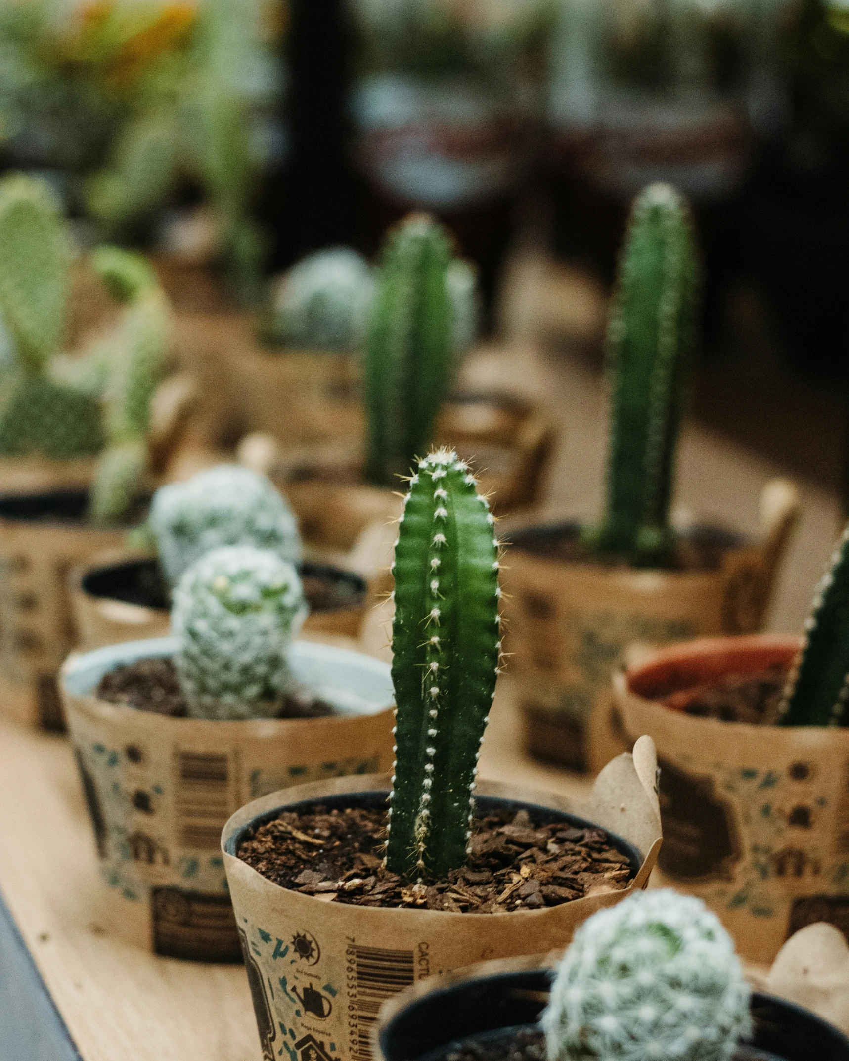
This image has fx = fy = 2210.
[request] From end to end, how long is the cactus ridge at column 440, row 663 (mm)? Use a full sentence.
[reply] Taking its longest dimension, the cactus ridge at column 440, row 663 measures about 81 millimeters.
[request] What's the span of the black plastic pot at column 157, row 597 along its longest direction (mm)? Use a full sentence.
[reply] The real-world length of the black plastic pot at column 157, row 597 comes to approximately 80 millimeters.
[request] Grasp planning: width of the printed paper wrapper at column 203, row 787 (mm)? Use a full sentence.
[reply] To fit around the printed paper wrapper at column 203, row 787, the fingers should spread 79 millimeters.
